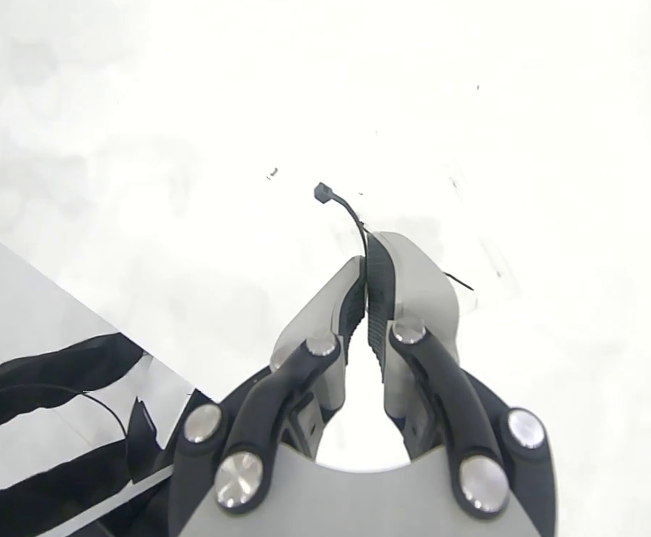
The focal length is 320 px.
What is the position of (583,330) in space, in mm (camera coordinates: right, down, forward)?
(179, 43, 203)

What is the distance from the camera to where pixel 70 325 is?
141.1 cm

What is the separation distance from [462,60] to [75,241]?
1.274ft

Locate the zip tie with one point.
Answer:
(323, 193)

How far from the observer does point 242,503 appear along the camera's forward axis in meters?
0.058

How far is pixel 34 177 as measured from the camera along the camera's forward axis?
359mm

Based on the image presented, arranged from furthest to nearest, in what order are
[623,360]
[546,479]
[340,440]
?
[340,440] → [623,360] → [546,479]

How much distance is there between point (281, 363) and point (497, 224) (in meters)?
0.194

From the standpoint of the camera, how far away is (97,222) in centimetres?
33.9

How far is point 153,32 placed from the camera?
29.4 centimetres

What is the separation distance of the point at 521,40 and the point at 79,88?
0.387m

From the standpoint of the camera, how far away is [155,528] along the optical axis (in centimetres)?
64.4

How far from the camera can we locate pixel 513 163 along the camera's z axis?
0.207 m

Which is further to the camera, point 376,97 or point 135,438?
point 135,438

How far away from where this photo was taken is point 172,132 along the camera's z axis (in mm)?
299

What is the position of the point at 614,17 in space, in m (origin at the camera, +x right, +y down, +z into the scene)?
(0.186, -0.161, 0.177)

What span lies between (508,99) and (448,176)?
66 mm

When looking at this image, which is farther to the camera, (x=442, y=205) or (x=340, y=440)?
(x=340, y=440)
